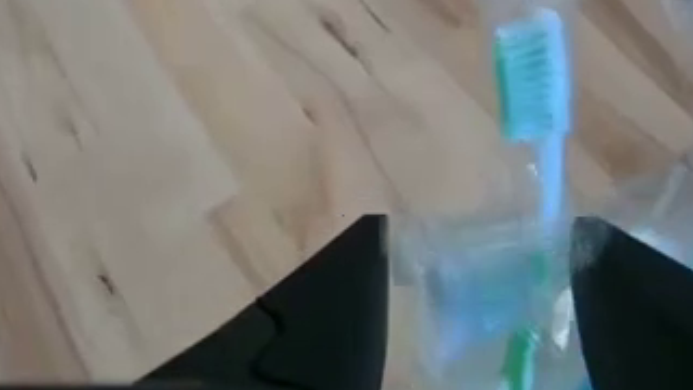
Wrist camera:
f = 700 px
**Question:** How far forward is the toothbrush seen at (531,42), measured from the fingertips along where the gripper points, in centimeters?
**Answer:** 5.3 cm

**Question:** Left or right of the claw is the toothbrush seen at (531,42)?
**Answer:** right

